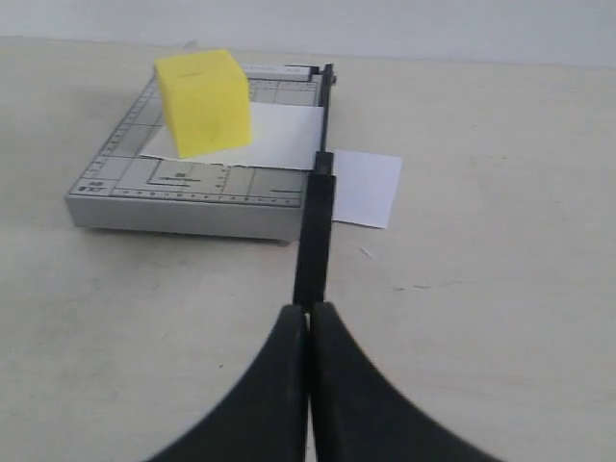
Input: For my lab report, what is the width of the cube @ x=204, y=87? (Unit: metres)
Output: Probably around 0.067 metres.
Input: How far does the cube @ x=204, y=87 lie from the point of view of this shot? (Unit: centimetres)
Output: About 36.1 centimetres.
